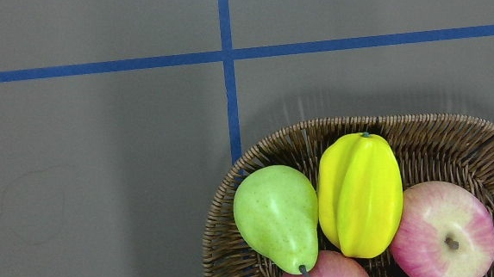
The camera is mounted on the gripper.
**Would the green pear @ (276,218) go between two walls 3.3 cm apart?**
No.

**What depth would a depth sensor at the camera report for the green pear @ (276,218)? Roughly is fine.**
30 cm.

